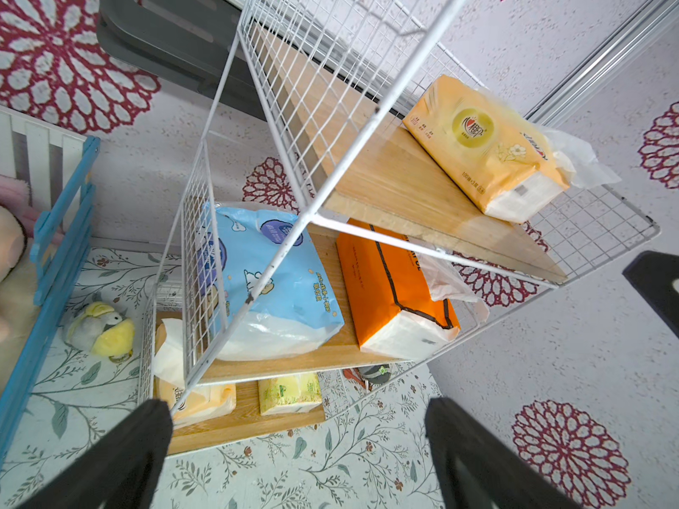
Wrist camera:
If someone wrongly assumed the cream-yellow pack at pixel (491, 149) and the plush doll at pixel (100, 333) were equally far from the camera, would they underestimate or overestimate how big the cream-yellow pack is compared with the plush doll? overestimate
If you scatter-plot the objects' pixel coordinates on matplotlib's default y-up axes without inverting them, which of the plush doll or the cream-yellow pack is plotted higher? the plush doll
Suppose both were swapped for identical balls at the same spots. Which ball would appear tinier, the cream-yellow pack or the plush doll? the plush doll
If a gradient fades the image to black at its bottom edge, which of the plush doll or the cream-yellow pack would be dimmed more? the plush doll
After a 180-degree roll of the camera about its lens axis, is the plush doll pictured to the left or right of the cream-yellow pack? right
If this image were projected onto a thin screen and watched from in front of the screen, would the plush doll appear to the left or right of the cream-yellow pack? left
